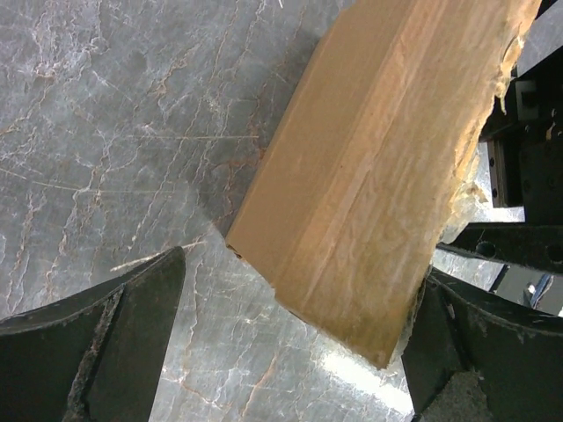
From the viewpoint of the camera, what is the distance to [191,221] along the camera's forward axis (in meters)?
0.254

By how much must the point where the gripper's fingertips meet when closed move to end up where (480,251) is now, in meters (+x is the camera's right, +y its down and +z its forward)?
(0.100, 0.001, 0.024)

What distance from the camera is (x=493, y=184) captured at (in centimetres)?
22.1

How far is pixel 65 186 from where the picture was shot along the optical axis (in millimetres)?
223

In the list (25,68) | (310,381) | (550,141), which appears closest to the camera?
(550,141)

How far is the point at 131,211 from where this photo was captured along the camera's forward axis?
23.9 cm

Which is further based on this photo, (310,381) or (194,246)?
(310,381)

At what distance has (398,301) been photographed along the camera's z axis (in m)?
0.120

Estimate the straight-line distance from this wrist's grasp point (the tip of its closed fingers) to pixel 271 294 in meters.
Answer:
0.144

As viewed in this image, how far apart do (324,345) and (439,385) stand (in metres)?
0.225

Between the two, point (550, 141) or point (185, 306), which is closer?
point (550, 141)

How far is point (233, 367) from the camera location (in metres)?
0.280

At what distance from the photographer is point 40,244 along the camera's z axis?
0.725ft

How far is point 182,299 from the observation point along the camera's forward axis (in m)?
0.258

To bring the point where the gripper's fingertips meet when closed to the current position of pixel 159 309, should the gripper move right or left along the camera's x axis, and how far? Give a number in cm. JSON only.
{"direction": "left", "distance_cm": 4.3}

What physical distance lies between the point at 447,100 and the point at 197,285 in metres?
0.208

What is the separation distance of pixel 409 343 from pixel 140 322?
90 mm

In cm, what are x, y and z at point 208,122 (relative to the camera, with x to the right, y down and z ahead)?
(-5.7, -6.5, 25.0)

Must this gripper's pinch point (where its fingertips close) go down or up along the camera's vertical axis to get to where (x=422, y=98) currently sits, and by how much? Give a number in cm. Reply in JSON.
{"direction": "up", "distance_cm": 6.3}

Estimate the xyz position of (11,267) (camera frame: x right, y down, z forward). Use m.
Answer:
(-0.175, 0.035, 0.217)

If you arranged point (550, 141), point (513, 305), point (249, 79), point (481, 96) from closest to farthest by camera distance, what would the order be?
point (513, 305) < point (481, 96) < point (550, 141) < point (249, 79)

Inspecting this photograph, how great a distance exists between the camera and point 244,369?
0.929 feet

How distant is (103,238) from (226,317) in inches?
4.27

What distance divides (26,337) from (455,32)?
0.164 m

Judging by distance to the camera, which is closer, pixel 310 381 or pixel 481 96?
pixel 481 96

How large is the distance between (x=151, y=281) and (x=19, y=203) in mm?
161

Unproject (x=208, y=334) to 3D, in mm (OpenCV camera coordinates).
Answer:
(-61, 96, 269)
